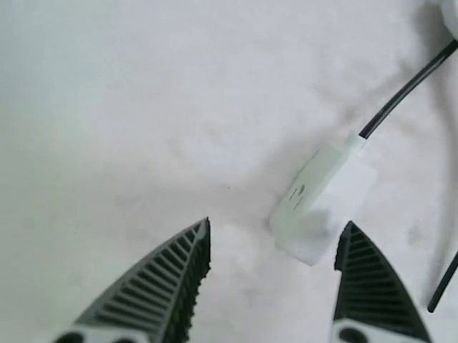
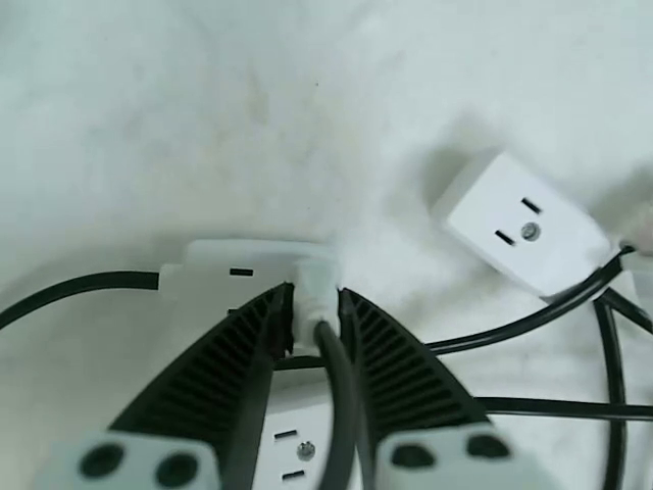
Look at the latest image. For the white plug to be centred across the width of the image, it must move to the left.
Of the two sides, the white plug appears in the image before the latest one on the right.
